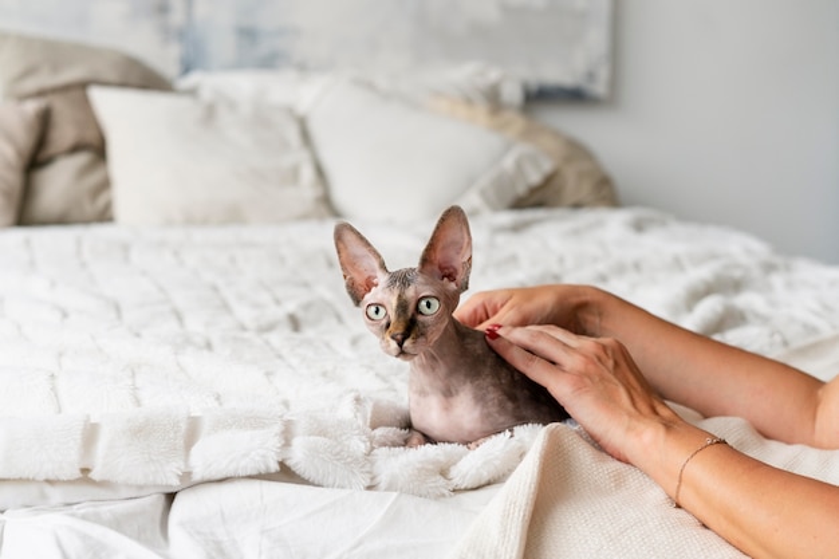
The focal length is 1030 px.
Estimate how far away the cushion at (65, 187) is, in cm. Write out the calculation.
Endpoints: (25, 188), (110, 188)
Real size: about 19.9 cm
Size in the image = 110 - 25 = 85 px
Distance = focal length * real size / size in the image = 1030 * 19.9 / 85 = 241.1 cm
